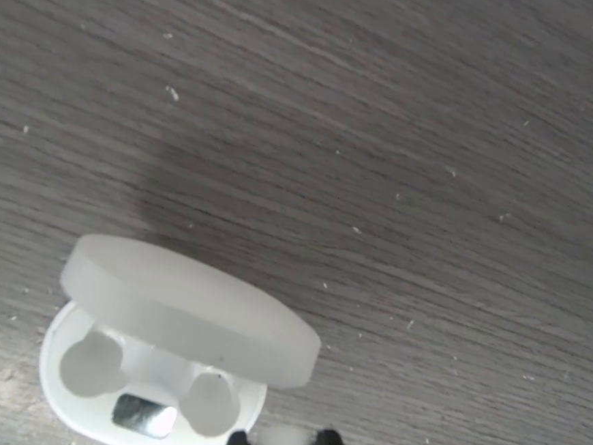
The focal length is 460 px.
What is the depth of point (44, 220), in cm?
12.8
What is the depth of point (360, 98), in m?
0.145
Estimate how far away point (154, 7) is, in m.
0.129
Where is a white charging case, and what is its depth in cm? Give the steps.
Position in the image: (151, 396)
Endpoints: (55, 317), (265, 393)
Apparent span = √((265 - 55)² + (393 - 317)²) = 223 px
Actual span ≈ 5.8 cm
Depth = focal length · actual span / apparent span = 460 · 5.8 / 223 = 12.0 cm
